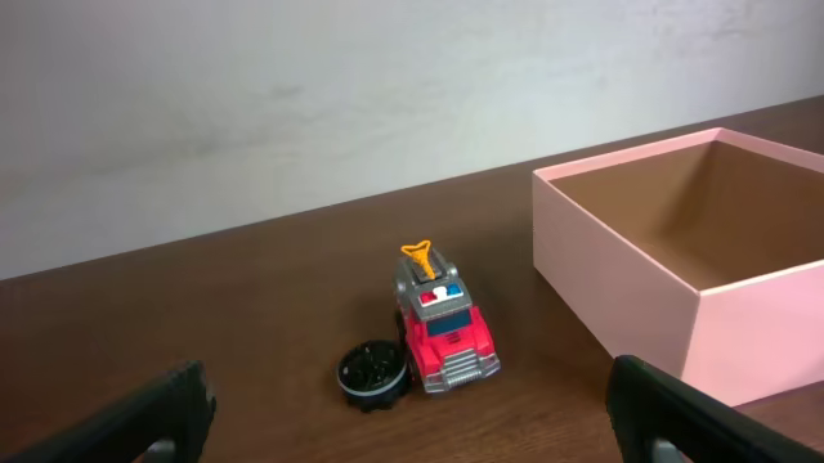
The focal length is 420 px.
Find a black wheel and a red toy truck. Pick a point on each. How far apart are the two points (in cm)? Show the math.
Black wheel: at (374, 373), depth: about 30.3 cm
Red toy truck: at (439, 327), depth: about 28.6 cm
Gap across the image: about 6.0 cm
Depth gap = 30.3 - 28.6 = 1.7 cm
Total distance = sqrt(gap across the image^2 + depth gap^2) = sqrt(6.0^2 + 1.7^2) = 6.2 cm
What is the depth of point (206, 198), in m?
0.590
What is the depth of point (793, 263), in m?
0.328
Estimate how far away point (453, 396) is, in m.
0.297
